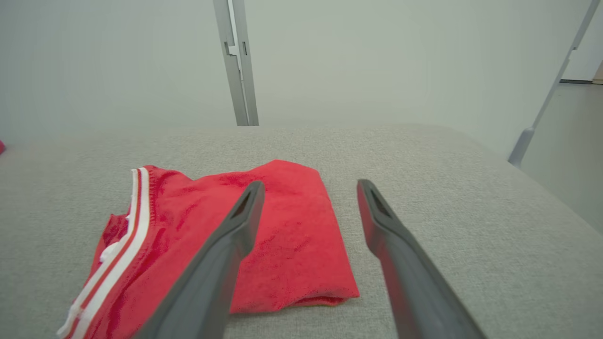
Q: depth check: the spot at pixel <175, 61> vs the cloth at <310, 184>, which is farther
Answer in a sentence.
A: From the camera's viewpoint, the farther of the spot at pixel <175, 61> and the cloth at <310, 184> is the spot at pixel <175, 61>.
Q: Distance of the spot at pixel <175, 15> from the lens? [cm] Answer in a sentence.
A: The z-distance from the camera to the spot at pixel <175, 15> is 63.1 cm.
Q: Who's closer to the camera, the spot at pixel <349, 118> or the spot at pixel <50, 168>? Answer in a sentence.
A: Of the spot at pixel <349, 118> and the spot at pixel <50, 168>, nearest the camera position is the spot at pixel <50, 168>.
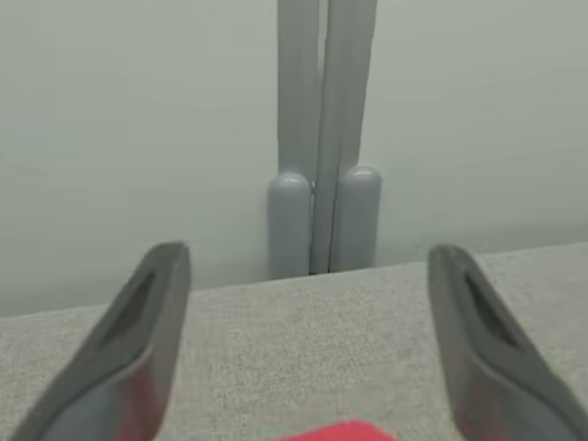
Q: depth check: the spot at pixel <416, 37> vs the spot at pixel <237, 246>, which is farther
Answer in a sentence.
A: From the camera's viewpoint, the farther of the spot at pixel <416, 37> and the spot at pixel <237, 246> is the spot at pixel <237, 246>.
Q: Distance of the spot at pixel <211, 367> from the lens? [cm] Answer in a sentence.
A: The z-distance from the camera to the spot at pixel <211, 367> is 25.3 cm.
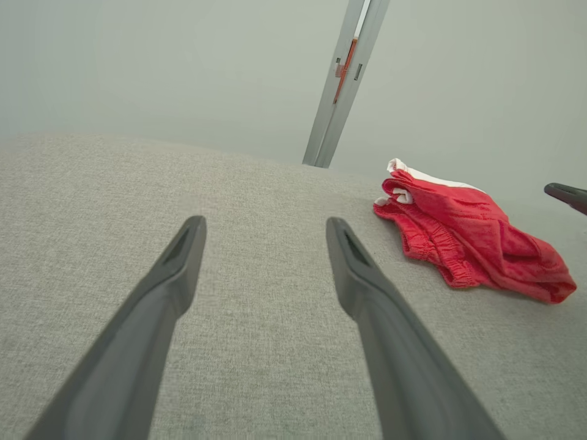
Q: depth check: the table at <567, 232> vs the spot at pixel <107, 225>, which is farther
Answer in a sentence.
A: From the camera's viewpoint, the farther of the table at <567, 232> and the spot at pixel <107, 225> is the table at <567, 232>.
Q: Distance of the spot at pixel <206, 44> from the lens? [cm] Answer in a sentence.
A: The z-distance from the camera to the spot at pixel <206, 44> is 60.9 cm.
